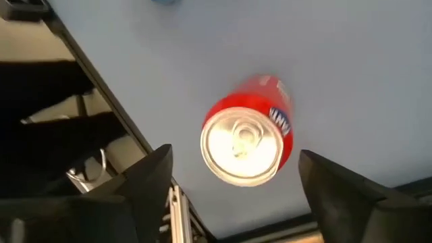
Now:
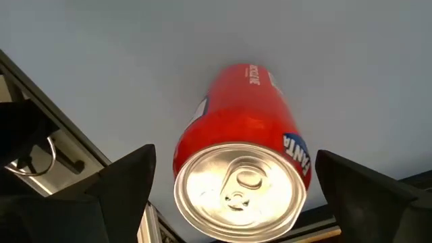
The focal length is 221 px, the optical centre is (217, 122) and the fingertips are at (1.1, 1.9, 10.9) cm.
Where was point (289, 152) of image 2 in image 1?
[273, 117]
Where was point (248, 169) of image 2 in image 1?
[246, 128]
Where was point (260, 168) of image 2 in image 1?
[254, 127]
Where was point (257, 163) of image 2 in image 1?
[252, 124]
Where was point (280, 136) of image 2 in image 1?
[268, 108]
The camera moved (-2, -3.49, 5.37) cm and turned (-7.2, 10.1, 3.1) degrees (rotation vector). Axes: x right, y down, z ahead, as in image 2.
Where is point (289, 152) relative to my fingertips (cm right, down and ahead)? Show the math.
Same point in image 1: (273, 117)
Lens distortion: small
With the camera's turn undone = (273, 117) rotated by (7.2, -10.1, -3.1) degrees = (232, 88)
Shift in y = 88 - 152 = -64 px
Pixels from centre = 88 - 122 = -34 px
Depth = (focal length * move down - pixels from centre * move ahead) / shift = (221 * (-3.49) - (-34) * 5.37) / (-64) = (-771.29 - (-182.58)) / (-64) = -588.71 / (-64) = 9.2 cm
Right of the camera = (x - centre x) * depth / focal length = (289 - 217) * 9.2 / 221 = 3.0 cm
Down from the camera = (y - centre y) * depth / focal length = (152 - 122) * 9.2 / 221 = 1.2 cm
From the fingertips = (right, down, depth) - fingertips = (3.0, 1.2, 9.2) - (1.1, 1.9, 10.9) = (1.9, -0.7, -1.7) cm
Between the fingers? maybe
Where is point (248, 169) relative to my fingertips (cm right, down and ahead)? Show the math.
Same point in image 1: (246, 128)
Lens distortion: small
With the camera's turn undone = (246, 128) rotated by (7.2, -10.1, -3.1) degrees = (206, 100)
Shift in y = 100 - 169 = -69 px
Pixels from centre = 100 - 122 = -22 px
Depth = (focal length * move down - pixels from centre * move ahead) / shift = (221 * (-3.49) - (-22) * 5.37) / (-69) = (-771.29 - (-118.14)) / (-69) = -653.15 / (-69) = 9.5 cm
Right of the camera = (x - centre x) * depth / focal length = (248 - 217) * 9.5 / 221 = 1.3 cm
Down from the camera = (y - centre y) * depth / focal length = (169 - 122) * 9.5 / 221 = 2.0 cm
From the fingertips = (right, down, depth) - fingertips = (1.3, 2.0, 9.5) - (1.1, 1.9, 10.9) = (0.2, 0.1, -1.4) cm
Between the fingers? yes
